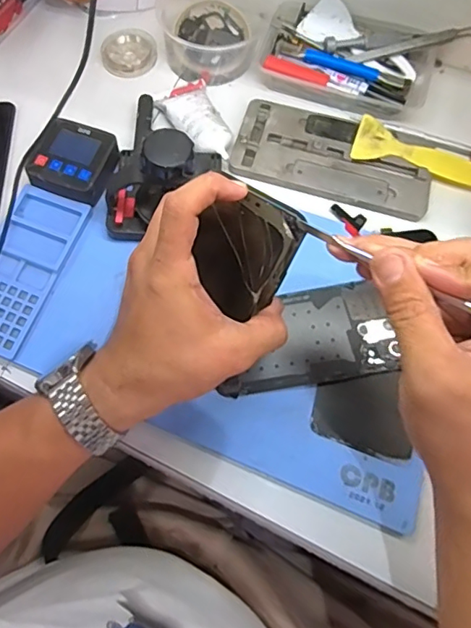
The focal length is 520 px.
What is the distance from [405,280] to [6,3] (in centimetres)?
51.4

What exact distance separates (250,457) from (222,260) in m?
0.147

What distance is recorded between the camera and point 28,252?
0.437 metres

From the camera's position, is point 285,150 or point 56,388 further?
point 285,150

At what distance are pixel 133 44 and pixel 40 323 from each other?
32.8cm

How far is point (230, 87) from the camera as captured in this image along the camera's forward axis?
1.734 ft

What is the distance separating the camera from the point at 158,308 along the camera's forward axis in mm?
307

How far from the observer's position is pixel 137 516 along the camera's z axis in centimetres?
50.9

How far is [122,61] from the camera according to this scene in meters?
0.529

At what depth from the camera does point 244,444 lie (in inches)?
16.31

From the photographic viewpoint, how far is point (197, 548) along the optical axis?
507 mm

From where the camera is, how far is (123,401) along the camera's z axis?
32.3 centimetres

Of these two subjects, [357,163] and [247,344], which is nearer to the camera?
[247,344]

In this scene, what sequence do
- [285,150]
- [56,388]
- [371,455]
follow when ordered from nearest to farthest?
[56,388] → [371,455] → [285,150]

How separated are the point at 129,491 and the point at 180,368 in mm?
288

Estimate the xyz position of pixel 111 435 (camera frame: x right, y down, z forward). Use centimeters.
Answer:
(-8.0, 7.3, 33.5)

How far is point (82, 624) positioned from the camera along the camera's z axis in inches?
12.95

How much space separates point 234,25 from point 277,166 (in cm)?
18.7

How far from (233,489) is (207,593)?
0.273 ft

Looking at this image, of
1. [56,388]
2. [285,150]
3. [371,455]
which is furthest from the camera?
[285,150]

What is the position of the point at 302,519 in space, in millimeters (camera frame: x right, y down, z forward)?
(42, 141, 421)

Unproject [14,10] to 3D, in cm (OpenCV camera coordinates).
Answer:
(-25.3, -34.9, 51.2)

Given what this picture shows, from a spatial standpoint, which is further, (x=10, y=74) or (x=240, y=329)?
(x=10, y=74)
